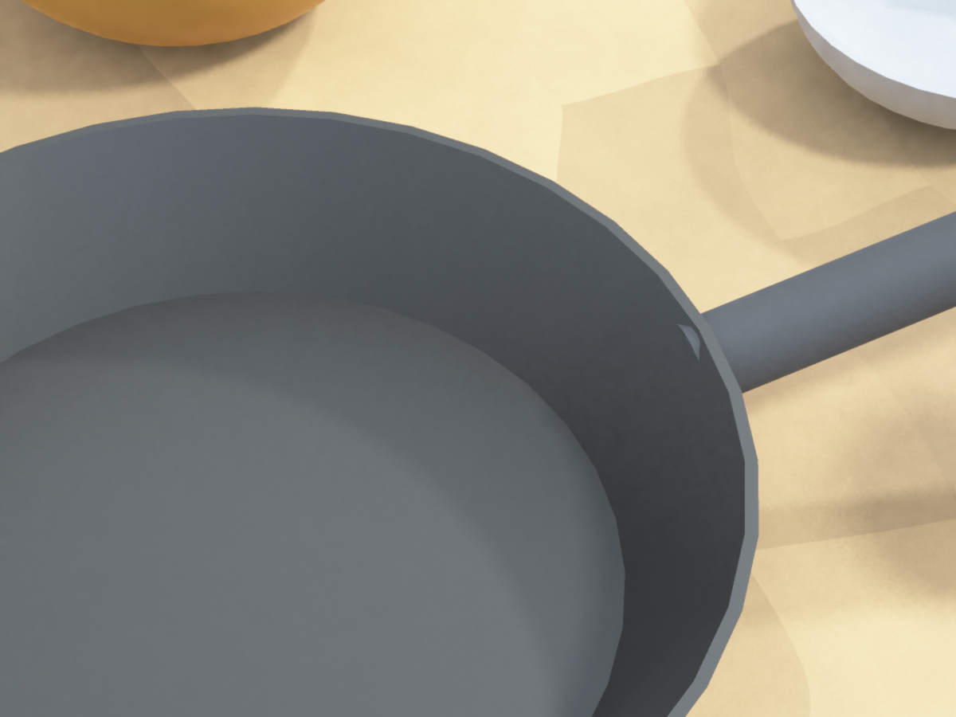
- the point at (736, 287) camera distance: 56 cm.
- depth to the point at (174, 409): 52 cm.
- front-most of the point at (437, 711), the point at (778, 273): The point at (437, 711).
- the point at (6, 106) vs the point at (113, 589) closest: The point at (113, 589).
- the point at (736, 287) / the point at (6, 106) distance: 22 cm.
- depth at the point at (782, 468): 52 cm.
